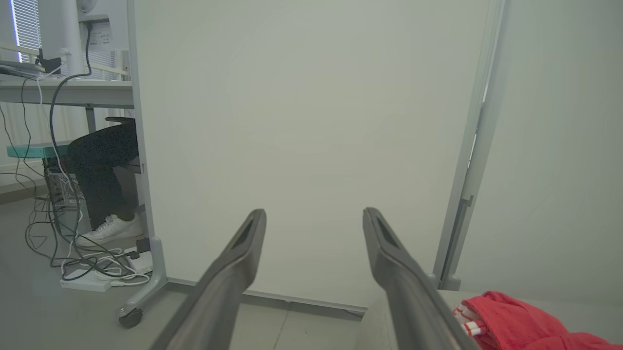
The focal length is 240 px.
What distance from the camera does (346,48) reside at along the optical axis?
59.3cm

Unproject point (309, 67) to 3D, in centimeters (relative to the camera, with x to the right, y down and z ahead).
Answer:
(0.1, -27.7, 61.6)

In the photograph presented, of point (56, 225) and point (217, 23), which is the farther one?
point (56, 225)

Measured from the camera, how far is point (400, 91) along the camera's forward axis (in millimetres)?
606

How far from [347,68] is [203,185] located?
54.3 centimetres

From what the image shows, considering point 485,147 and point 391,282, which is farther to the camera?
point 485,147

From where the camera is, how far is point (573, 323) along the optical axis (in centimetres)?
36.4

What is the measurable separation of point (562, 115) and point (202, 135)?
0.954 meters

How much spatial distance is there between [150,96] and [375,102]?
2.105 feet

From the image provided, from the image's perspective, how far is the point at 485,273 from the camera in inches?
27.56

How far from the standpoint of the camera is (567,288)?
66.8 cm

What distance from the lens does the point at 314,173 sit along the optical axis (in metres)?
0.695

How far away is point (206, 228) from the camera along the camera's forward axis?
0.790 m

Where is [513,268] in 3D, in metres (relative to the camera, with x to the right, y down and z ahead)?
(0.598, 0.276, 0.683)

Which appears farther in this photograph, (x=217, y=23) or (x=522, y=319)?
(x=217, y=23)

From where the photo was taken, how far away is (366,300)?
775mm

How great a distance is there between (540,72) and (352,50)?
1.475ft
